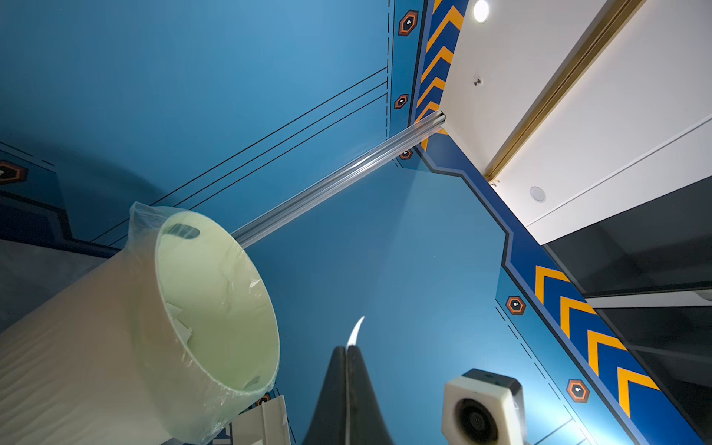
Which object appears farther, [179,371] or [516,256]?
[516,256]

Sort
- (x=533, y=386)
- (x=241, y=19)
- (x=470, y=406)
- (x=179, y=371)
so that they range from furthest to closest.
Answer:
(x=533, y=386) > (x=241, y=19) > (x=179, y=371) > (x=470, y=406)

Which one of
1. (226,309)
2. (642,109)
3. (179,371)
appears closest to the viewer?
(179,371)

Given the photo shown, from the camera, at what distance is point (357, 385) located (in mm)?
74

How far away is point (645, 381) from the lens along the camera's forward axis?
0.55 meters

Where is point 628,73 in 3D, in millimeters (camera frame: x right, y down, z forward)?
(1303, -633, 1160)

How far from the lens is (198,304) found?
483 millimetres

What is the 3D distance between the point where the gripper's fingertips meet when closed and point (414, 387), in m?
0.64

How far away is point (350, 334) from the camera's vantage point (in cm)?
66.8

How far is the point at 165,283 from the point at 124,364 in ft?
0.81

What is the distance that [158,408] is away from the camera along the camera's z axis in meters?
0.24

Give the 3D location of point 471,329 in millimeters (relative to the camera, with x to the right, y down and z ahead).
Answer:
(311, 263, 631)

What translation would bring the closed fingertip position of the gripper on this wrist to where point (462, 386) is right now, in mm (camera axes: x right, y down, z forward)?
(67, 41, 50)

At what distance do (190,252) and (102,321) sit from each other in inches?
7.91

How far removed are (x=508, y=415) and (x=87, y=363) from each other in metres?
0.36

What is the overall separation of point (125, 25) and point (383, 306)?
0.68 meters

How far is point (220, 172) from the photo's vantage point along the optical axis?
553mm

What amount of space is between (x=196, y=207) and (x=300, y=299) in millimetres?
350

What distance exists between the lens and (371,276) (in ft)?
2.32

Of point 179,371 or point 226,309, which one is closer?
point 179,371

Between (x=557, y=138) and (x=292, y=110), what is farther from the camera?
(x=557, y=138)

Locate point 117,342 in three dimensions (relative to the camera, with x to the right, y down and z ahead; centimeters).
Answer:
(-22.4, 11.2, 24.2)

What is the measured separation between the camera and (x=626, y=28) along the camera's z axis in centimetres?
109.7

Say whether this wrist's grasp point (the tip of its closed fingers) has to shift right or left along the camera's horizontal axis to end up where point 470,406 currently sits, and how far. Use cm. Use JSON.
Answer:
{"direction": "right", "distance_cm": 7.1}

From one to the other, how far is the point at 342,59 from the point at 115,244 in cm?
62.3

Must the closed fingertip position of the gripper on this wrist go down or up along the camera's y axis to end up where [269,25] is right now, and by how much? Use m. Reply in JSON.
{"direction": "up", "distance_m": 0.320}

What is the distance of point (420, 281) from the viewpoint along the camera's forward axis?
682mm
